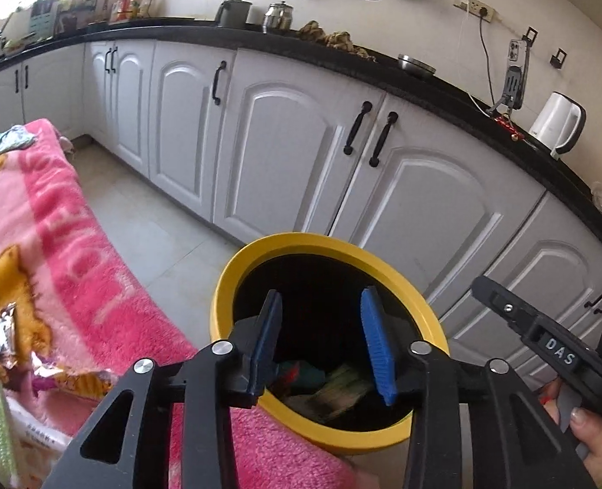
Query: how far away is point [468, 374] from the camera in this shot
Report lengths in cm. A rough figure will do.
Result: approx. 7cm
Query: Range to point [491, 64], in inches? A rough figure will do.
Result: approx. 25in
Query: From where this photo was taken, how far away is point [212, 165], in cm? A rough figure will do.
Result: approx. 78cm
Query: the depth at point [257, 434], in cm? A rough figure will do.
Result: approx. 14cm
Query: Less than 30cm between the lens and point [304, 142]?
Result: nope
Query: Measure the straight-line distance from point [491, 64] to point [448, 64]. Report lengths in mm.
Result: approx. 176mm
